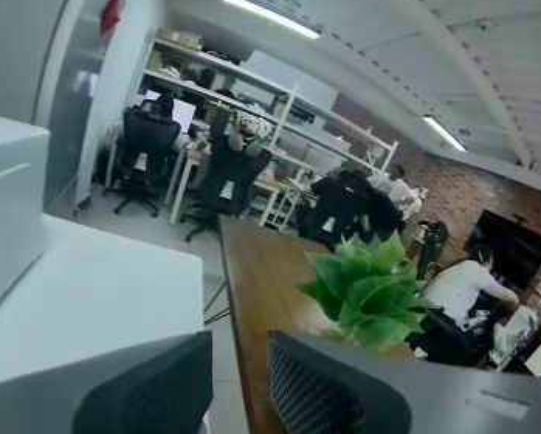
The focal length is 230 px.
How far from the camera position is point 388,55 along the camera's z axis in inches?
108.62

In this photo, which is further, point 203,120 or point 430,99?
point 430,99

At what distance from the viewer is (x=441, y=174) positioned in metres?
4.196

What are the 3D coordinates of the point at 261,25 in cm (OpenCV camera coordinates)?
(-7.0, -278.1, 286.2)

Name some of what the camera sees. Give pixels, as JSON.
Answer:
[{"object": "plant", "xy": [375, 292]}]

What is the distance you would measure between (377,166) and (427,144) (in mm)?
1429

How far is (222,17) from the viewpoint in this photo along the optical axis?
2688 millimetres

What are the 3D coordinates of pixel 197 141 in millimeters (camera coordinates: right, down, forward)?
(-797, -844, 2452)

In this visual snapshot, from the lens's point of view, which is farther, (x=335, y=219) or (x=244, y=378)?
(x=335, y=219)

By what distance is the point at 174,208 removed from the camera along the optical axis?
2.197m

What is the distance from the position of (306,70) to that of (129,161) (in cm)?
306.6

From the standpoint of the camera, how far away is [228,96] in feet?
9.395

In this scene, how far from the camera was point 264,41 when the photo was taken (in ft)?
9.739

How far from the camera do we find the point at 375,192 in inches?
104.21

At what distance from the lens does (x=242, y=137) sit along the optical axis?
5.676 ft

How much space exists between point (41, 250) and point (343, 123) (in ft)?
12.515

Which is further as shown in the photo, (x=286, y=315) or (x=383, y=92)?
(x=383, y=92)

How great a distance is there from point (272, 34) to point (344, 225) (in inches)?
113.88
